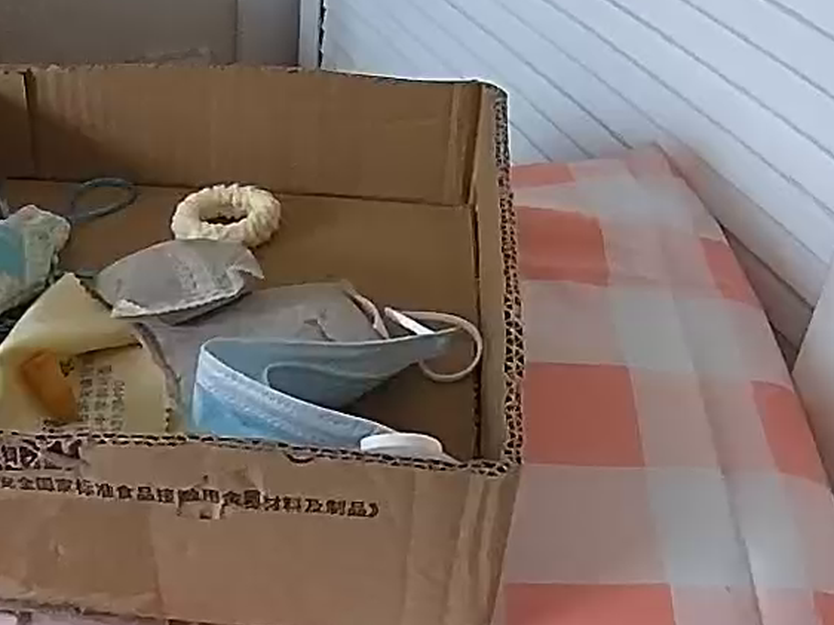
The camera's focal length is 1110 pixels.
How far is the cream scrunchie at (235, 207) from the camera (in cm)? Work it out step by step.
True size ≈ 4.6 cm
Opposite edges: (177, 207), (279, 221)
Size in the image = √((279 − 177)² + (221 − 207)²) = 103 px
Distance from the camera = focal length × true size / size in the image = 1110 × 4.6 / 103 = 49.6 cm
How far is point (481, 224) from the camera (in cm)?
46.3
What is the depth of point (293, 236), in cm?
48.6
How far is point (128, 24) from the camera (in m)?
1.081
